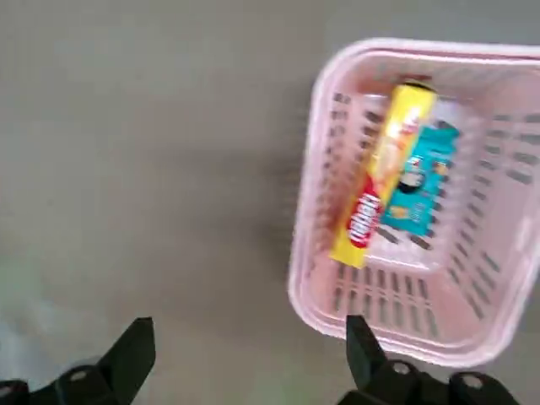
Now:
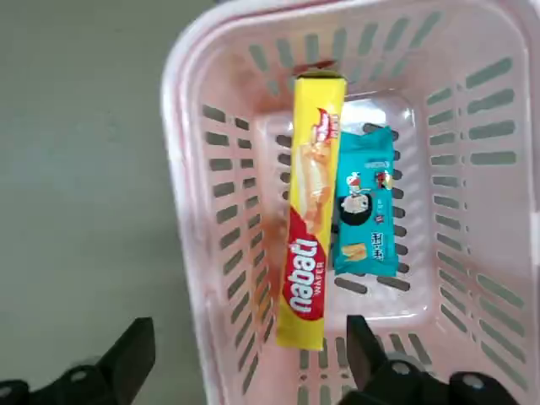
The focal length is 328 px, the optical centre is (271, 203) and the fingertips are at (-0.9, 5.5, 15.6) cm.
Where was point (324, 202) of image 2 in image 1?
[393, 175]
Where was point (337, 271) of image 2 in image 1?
[379, 221]
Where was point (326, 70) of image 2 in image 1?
[424, 83]
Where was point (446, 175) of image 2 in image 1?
[486, 176]
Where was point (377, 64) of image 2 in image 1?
[463, 84]
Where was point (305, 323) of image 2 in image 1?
[354, 248]
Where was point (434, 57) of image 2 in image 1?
[507, 92]
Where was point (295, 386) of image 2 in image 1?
[334, 286]
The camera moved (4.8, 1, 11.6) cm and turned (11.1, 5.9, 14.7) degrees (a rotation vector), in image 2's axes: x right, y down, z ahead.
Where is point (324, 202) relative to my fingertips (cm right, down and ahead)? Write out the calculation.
In image 1: (393, 175)
Lens distortion: small
Corrected for the turn = (393, 175) rotated by (-11.1, -5.9, -14.7) degrees = (353, 213)
Parallax in x = 353 - 324 = 29 px
Pixels from centre = 353 - 271 = 82 px
Depth = (focal length * move right - pixels from centre * move ahead) / parallax = (328 * 4.8 - 82 * 11.6) / 29 = (1574.4 - 951.2) / 29 = 623.2 / 29 = 21.5 cm
Right of the camera = (x - centre x) * depth / focal length = (324 - 271) * 21.5 / 328 = 3.5 cm
Down from the camera = (y - centre y) * depth / focal length = (202 - 203) * 21.5 / 328 = -0.1 cm
Offset = (right, down, depth) - fingertips = (3.5, -0.1, 21.5) - (-0.9, 5.5, 15.6) = (4.4, -5.6, 5.9) cm
Would closing now pinch that exact spot? no
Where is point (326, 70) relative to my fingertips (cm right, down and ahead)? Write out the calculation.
In image 1: (424, 83)
Lens distortion: small
Corrected for the turn = (424, 83) rotated by (-11.1, -5.9, -14.7) degrees = (354, 126)
Parallax in y = 126 - 70 = 56 px
Pixels from centre = 126 - 203 = -77 px
Depth = (focal length * move down - pixels from centre * move ahead) / parallax = (328 * 1 - (-77) * 11.6) / 56 = (328 - (-893.2)) / 56 = 1221.2 / 56 = 21.8 cm
Right of the camera = (x - centre x) * depth / focal length = (326 - 271) * 21.8 / 328 = 3.7 cm
Down from the camera = (y - centre y) * depth / focal length = (70 - 203) * 21.8 / 328 = -8.8 cm
Offset = (right, down, depth) - fingertips = (3.7, -8.8, 21.8) - (-0.9, 5.5, 15.6) = (4.6, -14.3, 6.2) cm
Would closing now pinch that exact spot? no
